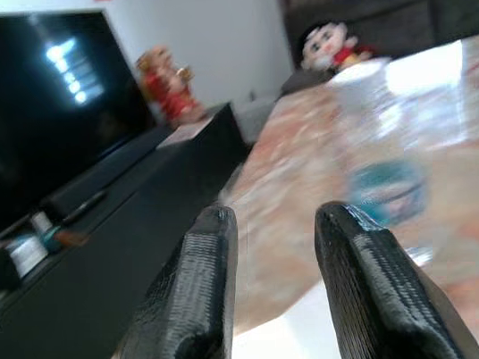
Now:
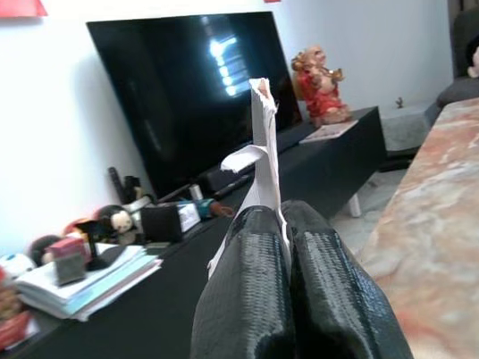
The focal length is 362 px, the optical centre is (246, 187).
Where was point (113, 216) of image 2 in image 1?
out of view
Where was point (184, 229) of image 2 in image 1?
[24, 271]
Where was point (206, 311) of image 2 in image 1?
on the gripper
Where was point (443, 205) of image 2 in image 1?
[270, 209]
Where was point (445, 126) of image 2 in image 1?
[275, 122]
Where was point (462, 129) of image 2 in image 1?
[288, 124]
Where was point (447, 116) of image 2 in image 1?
[278, 111]
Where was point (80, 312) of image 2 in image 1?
out of view
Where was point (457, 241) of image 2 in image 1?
[279, 249]
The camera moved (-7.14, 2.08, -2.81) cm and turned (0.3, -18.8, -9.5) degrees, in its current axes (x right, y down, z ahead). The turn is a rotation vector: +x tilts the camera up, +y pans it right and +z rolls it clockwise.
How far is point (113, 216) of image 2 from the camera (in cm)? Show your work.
In image 1: out of view, so can't triangulate
Depth by eye: about 109.5 cm
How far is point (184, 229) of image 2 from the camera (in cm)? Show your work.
In image 1: (24, 271)
Lens distortion: small
Corrected for the turn = (24, 271) rotated by (-0.3, 18.8, 9.5) degrees = (155, 238)
Parallax in x = 155 - 184 = -29 px
Pixels from centre = 155 - 246 = -91 px
Depth = (focal length * move right - pixels from centre * move ahead) / parallax = (362 * (-7.14) - (-91) * (-2.81)) / (-29) = (-2584.68 - 255.71) / (-29) = -2840.39 / (-29) = 97.9 cm
